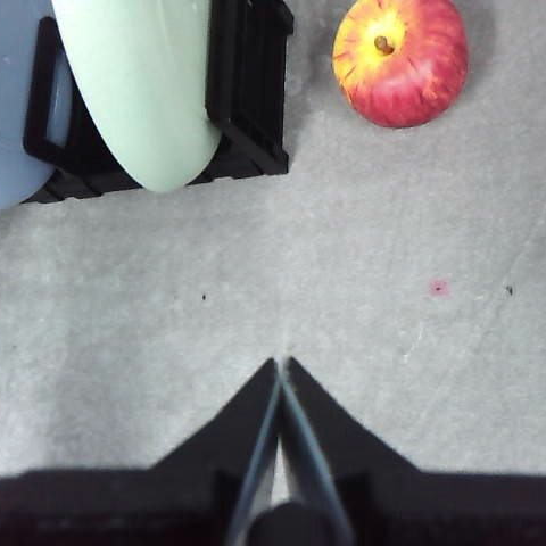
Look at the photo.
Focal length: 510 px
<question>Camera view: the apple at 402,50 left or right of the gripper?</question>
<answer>right</answer>
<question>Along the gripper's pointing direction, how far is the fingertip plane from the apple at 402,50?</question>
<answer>6.8in</answer>
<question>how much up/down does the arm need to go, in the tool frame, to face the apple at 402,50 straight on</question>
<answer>up: 3.3in</answer>
